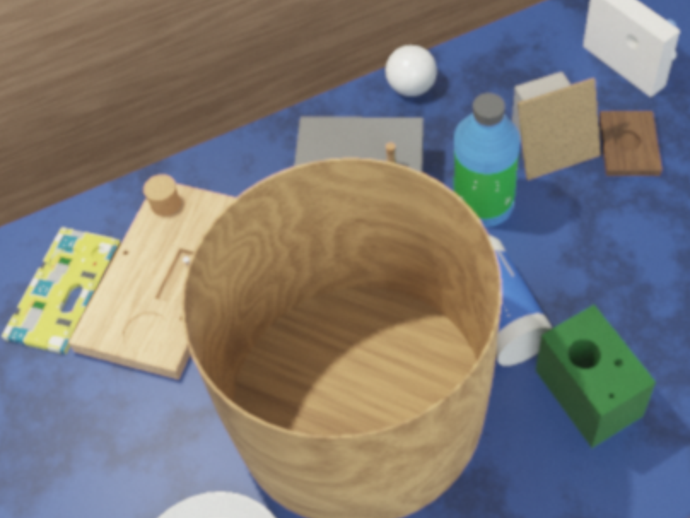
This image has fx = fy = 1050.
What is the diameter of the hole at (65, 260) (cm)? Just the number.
3
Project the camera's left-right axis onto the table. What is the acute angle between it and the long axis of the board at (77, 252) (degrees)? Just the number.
73
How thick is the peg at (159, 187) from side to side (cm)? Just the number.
3
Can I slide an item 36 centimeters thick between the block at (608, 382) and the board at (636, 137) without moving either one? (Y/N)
N
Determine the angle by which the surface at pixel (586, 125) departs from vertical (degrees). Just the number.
22
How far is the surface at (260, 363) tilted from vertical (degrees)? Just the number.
90
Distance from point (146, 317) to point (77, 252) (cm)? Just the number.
12
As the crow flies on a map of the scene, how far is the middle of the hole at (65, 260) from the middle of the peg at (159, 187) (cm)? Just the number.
11
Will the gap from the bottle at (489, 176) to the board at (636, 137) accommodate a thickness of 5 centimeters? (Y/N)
Y
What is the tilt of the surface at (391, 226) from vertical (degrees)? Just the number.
1
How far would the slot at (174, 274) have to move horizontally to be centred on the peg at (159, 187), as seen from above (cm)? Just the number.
9
